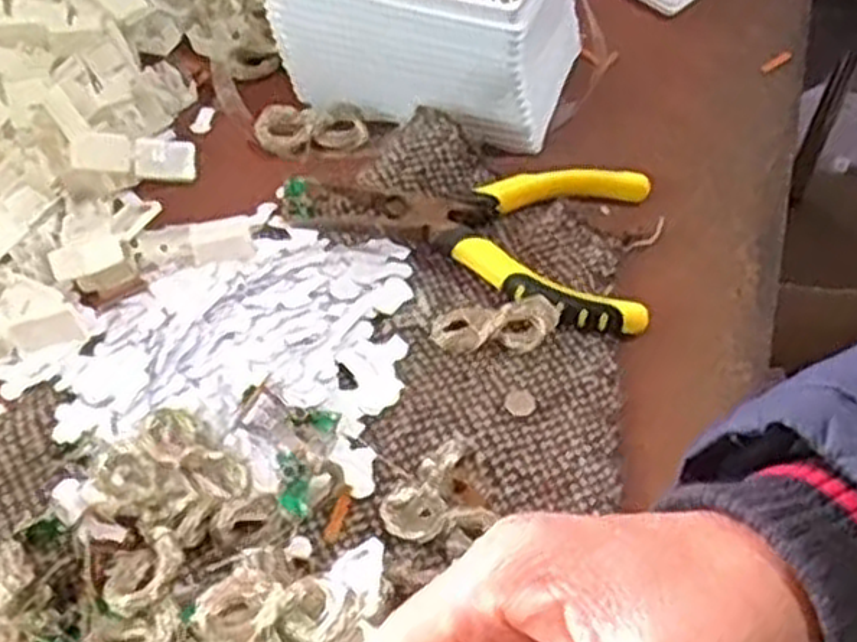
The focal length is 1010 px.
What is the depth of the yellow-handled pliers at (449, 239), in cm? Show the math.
Edge pixels: (279, 197), (647, 197)
Real size across the line of sight ≈ 16.4 cm
Size in pixels = 647 − 279 = 368 px
Depth = focal length × real size ÷ size in pixels = 1010 × 16.4 ÷ 368 = 45.0 cm
